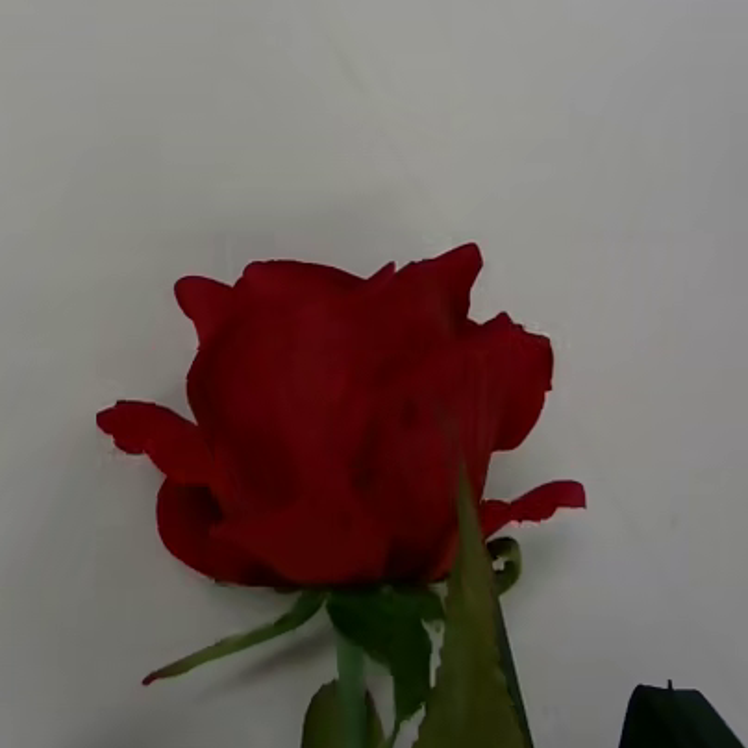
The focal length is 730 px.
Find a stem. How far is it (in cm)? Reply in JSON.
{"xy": [350, 665], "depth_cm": 15.5}
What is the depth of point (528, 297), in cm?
20.4
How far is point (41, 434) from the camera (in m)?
0.161
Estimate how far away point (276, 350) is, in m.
0.121
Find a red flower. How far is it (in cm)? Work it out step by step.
Pixel: (321, 426)
Edge pixels: (314, 265), (341, 584)
Apparent size = √((341 − 314)² + (584 − 265)²) = 320 px
Real size ≈ 5.6 cm
Depth = focal length × real size / apparent size = 730 × 5.6 / 320 = 12.8 cm
